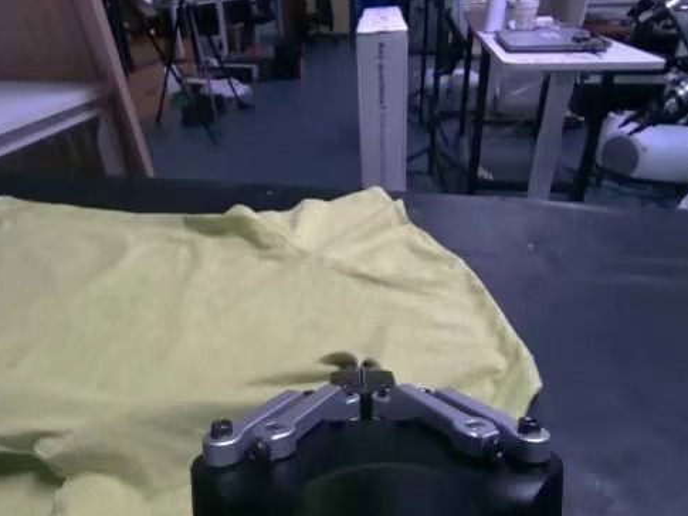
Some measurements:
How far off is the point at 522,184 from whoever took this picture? About 2.29 meters.
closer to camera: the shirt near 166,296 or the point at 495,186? The shirt near 166,296.
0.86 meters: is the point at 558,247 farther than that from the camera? No.
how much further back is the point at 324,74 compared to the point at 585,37 About 3.76 meters.
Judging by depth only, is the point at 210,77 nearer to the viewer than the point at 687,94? No.
